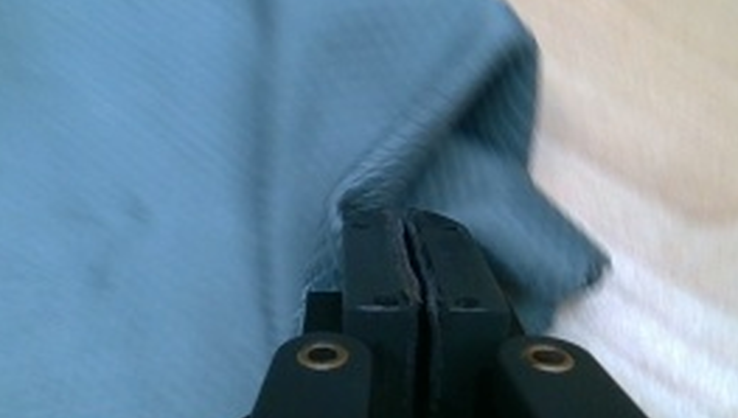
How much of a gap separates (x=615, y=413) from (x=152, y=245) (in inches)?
3.80

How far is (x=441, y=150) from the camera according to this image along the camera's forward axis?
121mm

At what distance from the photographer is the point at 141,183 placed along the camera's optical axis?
136 mm

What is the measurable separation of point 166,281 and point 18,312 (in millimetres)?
41

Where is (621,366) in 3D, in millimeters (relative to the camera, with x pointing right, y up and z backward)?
(51, -32, -124)

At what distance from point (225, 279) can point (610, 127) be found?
96 millimetres

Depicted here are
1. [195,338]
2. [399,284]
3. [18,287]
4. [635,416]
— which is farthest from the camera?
[18,287]

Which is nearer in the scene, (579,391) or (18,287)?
(579,391)

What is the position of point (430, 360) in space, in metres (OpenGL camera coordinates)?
(0.008, -0.021, -0.082)

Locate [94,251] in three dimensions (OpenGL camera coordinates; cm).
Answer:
(-6.0, -0.9, -13.1)

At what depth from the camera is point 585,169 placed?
143mm

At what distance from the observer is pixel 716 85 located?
0.495 ft

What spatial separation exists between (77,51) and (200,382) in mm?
101

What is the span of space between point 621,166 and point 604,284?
0.03m

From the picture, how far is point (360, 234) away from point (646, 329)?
0.07m

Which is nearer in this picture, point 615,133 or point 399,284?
point 399,284

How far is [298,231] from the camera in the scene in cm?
11.2

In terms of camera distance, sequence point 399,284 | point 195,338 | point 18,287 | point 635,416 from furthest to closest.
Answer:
point 18,287 > point 195,338 > point 399,284 > point 635,416

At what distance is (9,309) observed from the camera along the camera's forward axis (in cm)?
13.4

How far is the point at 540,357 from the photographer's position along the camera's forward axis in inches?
2.88

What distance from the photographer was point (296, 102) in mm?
123

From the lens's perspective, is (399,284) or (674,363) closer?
(399,284)

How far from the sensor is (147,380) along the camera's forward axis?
0.11m
